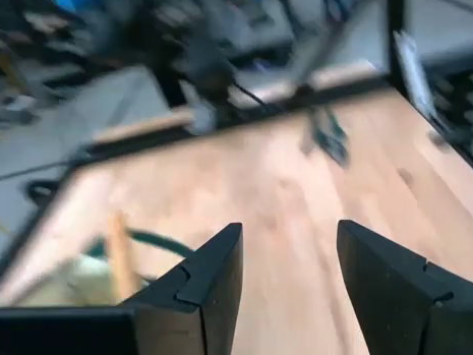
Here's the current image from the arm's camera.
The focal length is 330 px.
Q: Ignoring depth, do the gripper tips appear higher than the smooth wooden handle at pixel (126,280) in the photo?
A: Yes.
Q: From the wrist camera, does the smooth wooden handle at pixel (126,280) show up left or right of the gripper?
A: Left.
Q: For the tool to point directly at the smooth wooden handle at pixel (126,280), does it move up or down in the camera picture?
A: Down.
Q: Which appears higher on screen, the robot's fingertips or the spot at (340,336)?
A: The robot's fingertips.
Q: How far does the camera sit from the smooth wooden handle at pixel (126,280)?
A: ~9.9 inches.
